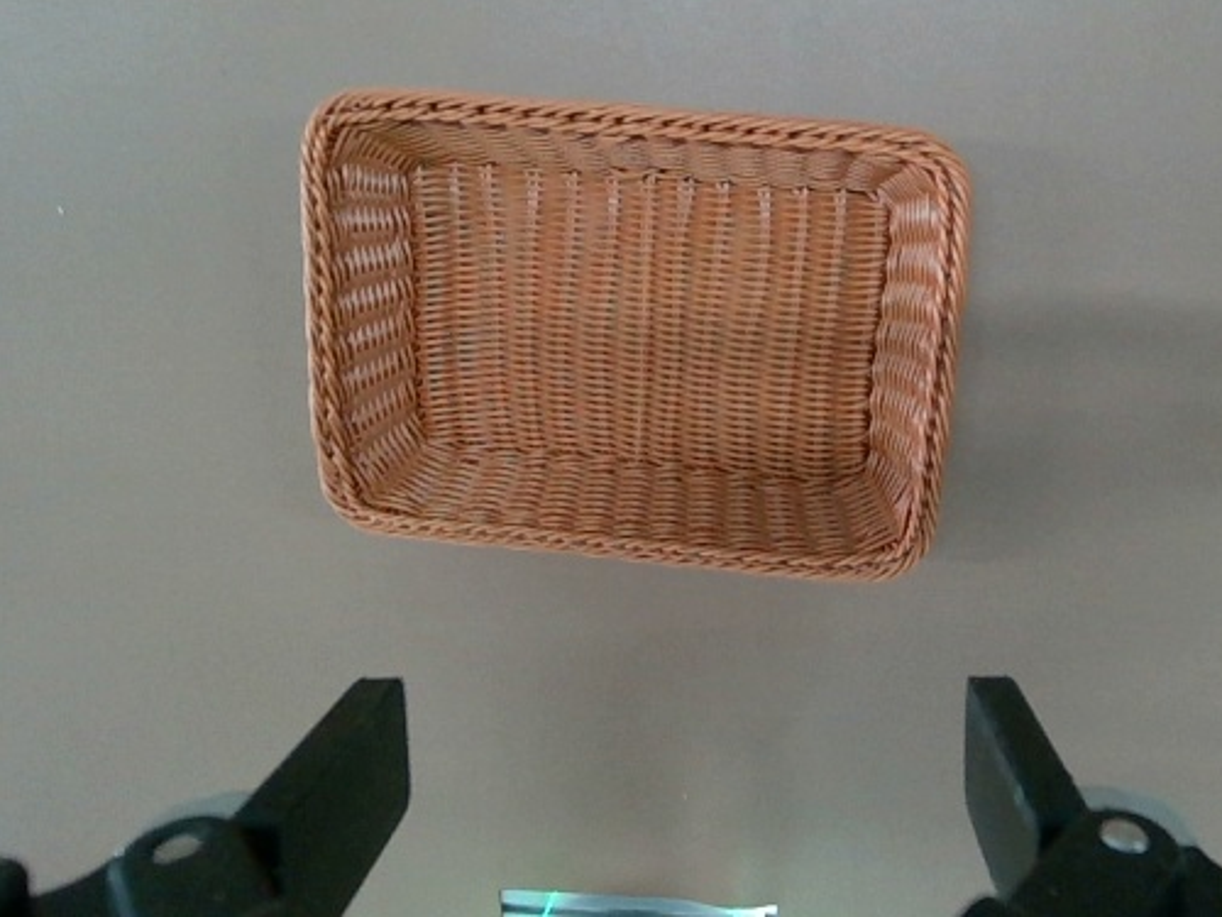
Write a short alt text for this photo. An empty brown wicker basket sits on a plain grey surface in front of an open gripper.
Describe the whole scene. A rectangular woven basket lies on a plain grey surface with nothing inside it. Two dark gripper fingers reach in from the lower left and lower right corners. A shiny, pale strip is partly visible at the bottom edge.
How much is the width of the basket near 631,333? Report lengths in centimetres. 24
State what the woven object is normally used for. Holding or carrying items
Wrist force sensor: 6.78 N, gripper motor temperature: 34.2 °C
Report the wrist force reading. 6.78 N
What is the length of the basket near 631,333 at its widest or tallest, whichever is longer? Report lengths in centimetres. 33
